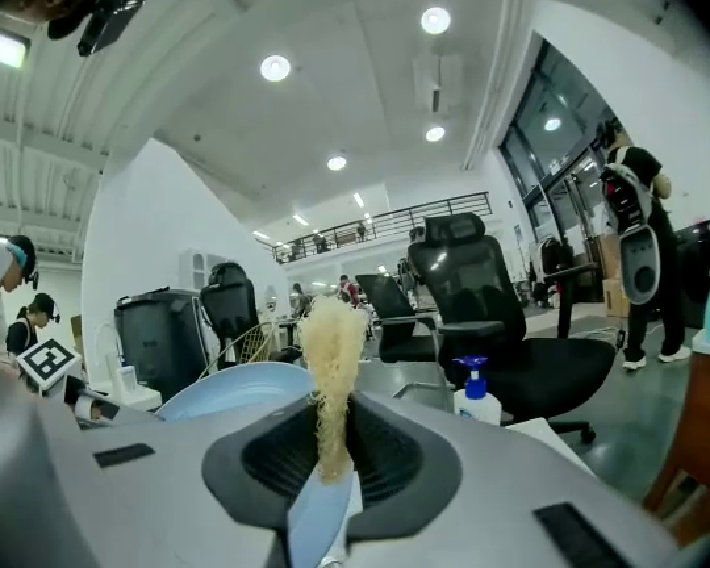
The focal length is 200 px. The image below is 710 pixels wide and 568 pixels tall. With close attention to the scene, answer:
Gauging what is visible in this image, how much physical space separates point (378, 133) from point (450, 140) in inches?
80.80

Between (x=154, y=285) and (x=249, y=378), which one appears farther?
(x=154, y=285)

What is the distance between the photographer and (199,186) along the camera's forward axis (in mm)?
2642

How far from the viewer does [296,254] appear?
6683 millimetres

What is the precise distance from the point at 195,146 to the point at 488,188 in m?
8.080

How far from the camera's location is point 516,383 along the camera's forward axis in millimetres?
433

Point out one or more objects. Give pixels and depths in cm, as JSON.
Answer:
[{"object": "railed mezzanine", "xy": [408, 213], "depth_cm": 583.6}]

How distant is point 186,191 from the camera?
235.4cm

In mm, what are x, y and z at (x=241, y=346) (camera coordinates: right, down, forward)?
(-700, 384, 1079)

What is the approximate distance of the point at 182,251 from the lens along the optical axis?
2179 mm

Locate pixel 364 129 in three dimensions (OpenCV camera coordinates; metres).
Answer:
(0.307, -3.957, 4.423)

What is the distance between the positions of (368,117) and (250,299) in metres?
5.187

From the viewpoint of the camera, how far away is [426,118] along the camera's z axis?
4.093 meters

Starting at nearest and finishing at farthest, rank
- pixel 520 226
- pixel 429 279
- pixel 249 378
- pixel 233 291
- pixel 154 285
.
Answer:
1. pixel 249 378
2. pixel 429 279
3. pixel 233 291
4. pixel 154 285
5. pixel 520 226

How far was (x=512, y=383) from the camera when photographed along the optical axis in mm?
443

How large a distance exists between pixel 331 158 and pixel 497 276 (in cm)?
580.5

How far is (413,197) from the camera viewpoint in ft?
18.964

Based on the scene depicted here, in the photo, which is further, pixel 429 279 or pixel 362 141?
pixel 362 141
